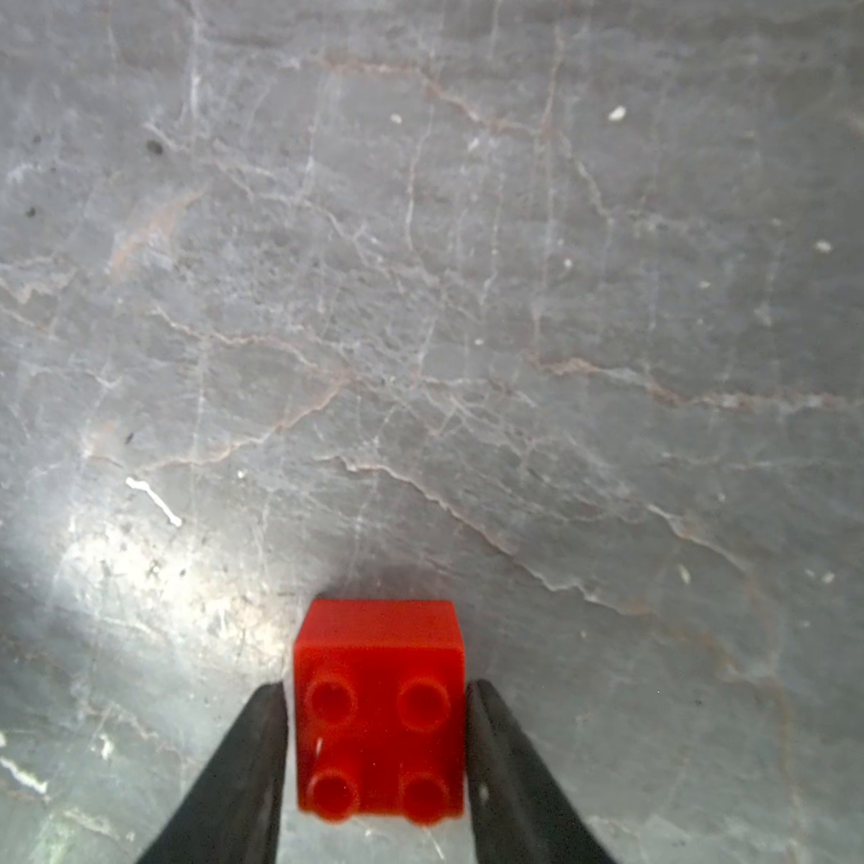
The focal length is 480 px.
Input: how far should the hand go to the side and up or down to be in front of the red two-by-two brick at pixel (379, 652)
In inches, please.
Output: 0.0 in to the right; 0.6 in up.
